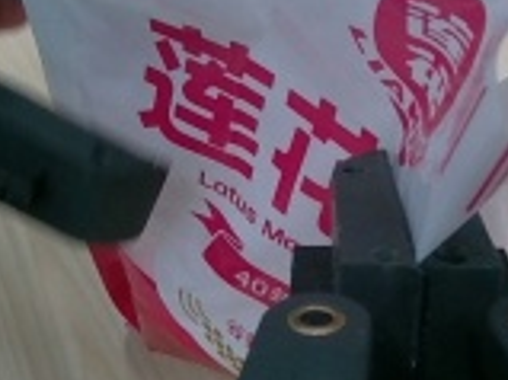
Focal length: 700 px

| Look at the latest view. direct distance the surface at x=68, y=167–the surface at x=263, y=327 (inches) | 3 |
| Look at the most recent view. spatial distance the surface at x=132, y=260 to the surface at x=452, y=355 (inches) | 4 |
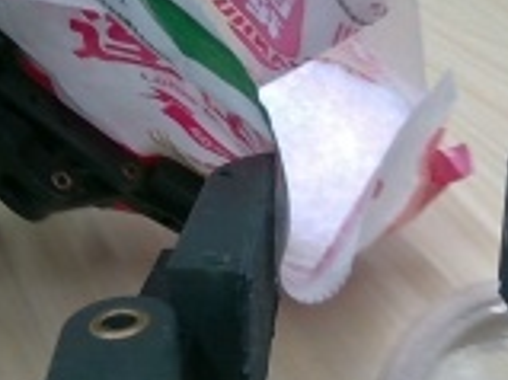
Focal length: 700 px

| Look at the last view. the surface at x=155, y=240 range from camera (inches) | 11 |
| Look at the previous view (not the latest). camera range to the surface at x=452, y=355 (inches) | 3 |
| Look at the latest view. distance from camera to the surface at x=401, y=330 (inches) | 10 |
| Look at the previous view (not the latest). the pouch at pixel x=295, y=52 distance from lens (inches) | 4 |
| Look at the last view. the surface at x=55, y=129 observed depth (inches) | 8 |
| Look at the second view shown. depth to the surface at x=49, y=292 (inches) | 11 |
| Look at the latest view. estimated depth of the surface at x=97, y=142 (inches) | 8 |
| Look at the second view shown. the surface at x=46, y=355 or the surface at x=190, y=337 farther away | surface at x=46, y=355 |
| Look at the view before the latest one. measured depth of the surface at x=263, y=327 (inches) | 3 |
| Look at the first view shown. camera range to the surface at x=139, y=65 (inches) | 5 |
